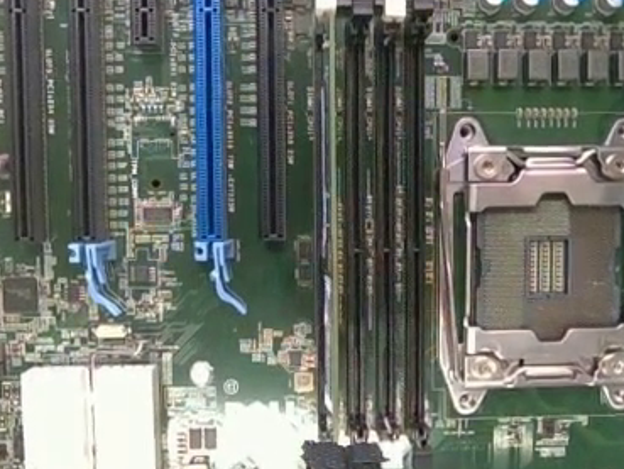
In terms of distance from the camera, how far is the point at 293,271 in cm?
23.3

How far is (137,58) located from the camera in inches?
9.02

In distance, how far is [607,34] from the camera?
0.768ft

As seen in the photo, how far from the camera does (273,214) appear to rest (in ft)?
0.752

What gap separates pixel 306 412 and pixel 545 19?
16.1 cm

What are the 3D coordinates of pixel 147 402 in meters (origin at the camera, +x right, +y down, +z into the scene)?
(-0.055, 0.057, 0.223)

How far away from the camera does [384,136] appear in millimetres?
231

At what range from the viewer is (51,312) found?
0.756 feet

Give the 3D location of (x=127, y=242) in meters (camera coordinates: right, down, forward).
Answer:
(-0.064, 0.003, 0.231)

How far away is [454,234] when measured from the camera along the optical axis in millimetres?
232

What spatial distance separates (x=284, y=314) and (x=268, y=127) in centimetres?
6.4

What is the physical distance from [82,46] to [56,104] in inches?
0.86

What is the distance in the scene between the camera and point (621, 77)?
0.751 feet

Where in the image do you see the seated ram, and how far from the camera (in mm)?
(322, 217), 231 mm

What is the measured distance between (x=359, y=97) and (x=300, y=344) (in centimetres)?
8.8
